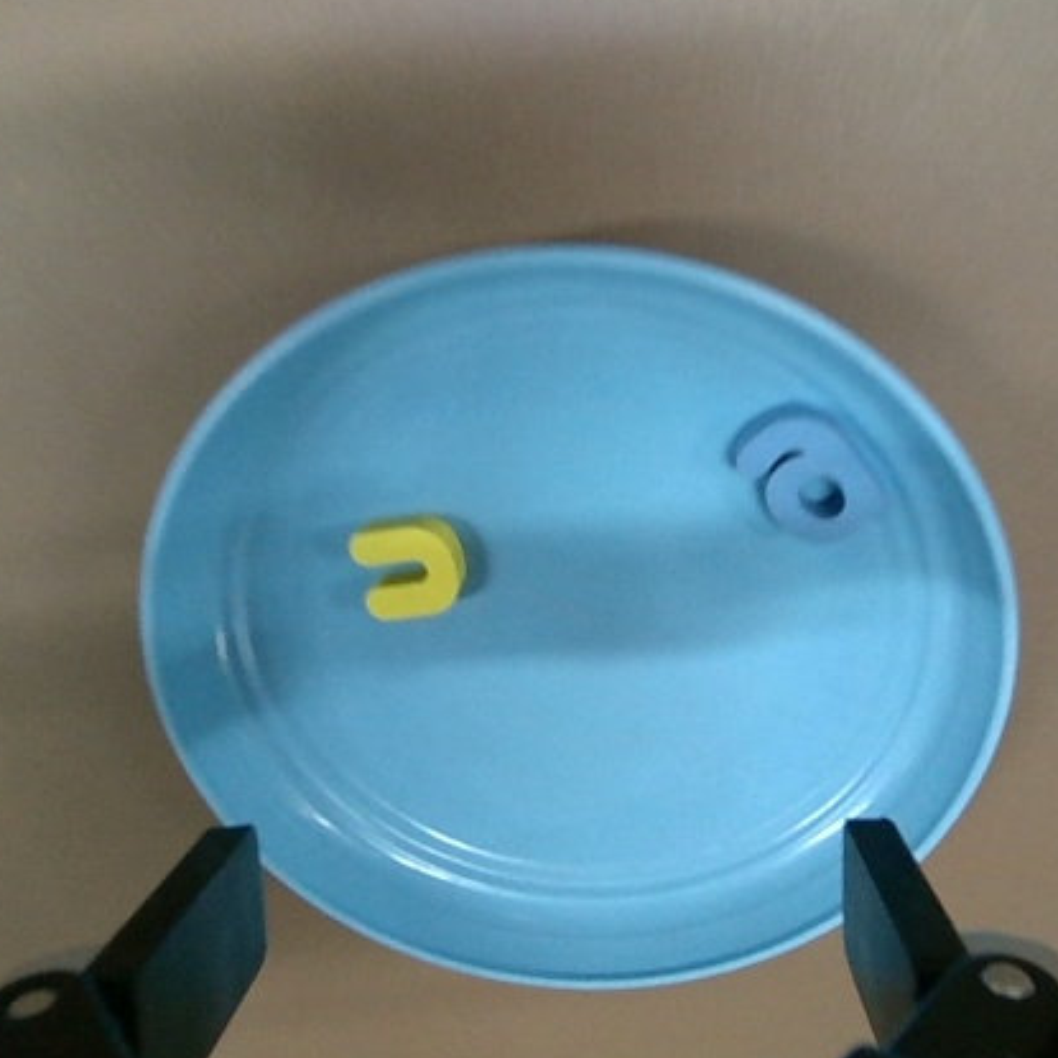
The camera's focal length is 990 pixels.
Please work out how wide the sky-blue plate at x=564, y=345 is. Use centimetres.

It measures about 19.4 cm.

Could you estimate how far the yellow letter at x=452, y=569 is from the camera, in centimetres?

It's 23.2 cm away.

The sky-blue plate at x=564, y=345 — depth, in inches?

The depth is 8.4 in.

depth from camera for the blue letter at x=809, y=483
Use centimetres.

Looks like 22.4 cm.

